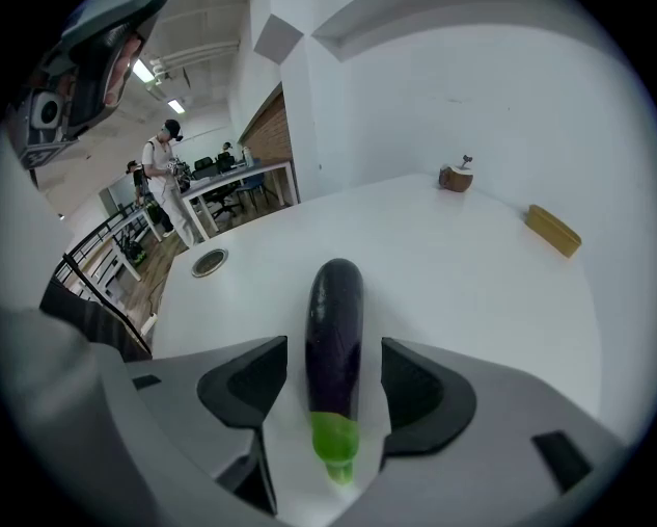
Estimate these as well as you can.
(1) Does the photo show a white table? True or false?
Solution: True.
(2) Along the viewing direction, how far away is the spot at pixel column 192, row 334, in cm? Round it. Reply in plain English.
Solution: From the lens, the spot at pixel column 192, row 334 is about 14 cm away.
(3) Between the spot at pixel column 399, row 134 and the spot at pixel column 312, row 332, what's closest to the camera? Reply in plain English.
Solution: The nearer to the camera, of the spot at pixel column 399, row 134 and the spot at pixel column 312, row 332, is the spot at pixel column 312, row 332.
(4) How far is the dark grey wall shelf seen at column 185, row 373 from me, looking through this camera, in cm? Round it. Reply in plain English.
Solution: I can't see the dark grey wall shelf here.
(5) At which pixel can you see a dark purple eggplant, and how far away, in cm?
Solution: column 335, row 319, 10 cm
